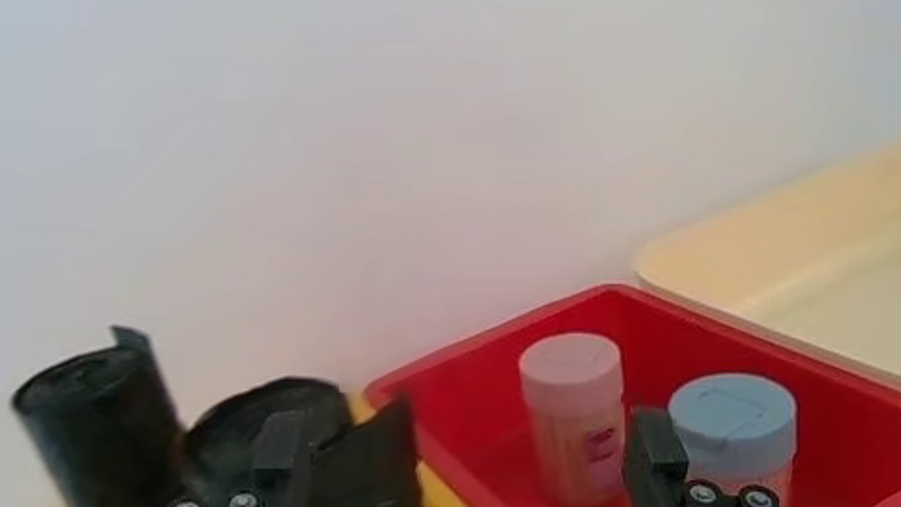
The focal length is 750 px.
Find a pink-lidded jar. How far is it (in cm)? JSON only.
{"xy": [568, 370], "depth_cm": 38.7}
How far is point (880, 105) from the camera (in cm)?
68.0
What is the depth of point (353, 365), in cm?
48.2
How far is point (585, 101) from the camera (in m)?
0.52
